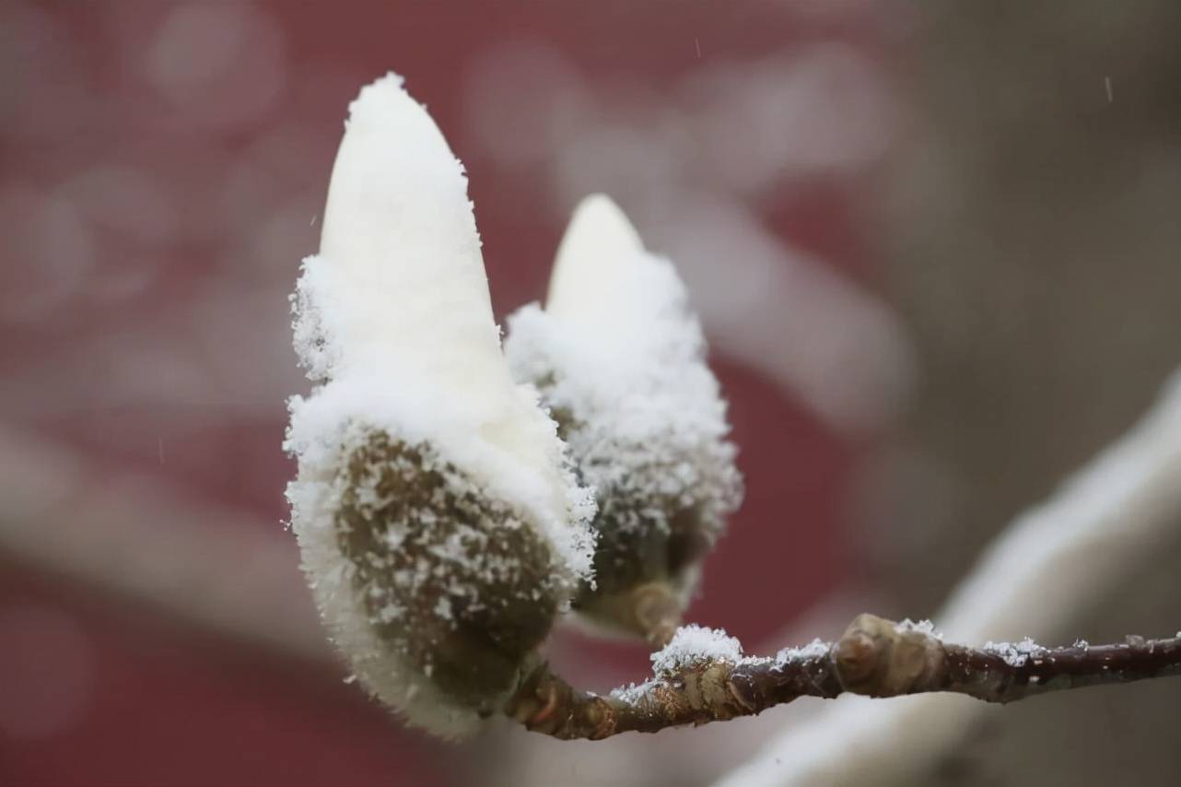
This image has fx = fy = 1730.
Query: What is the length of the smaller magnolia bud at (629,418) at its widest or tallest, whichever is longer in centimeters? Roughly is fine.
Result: 4
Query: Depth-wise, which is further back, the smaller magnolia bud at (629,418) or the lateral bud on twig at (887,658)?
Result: smaller magnolia bud
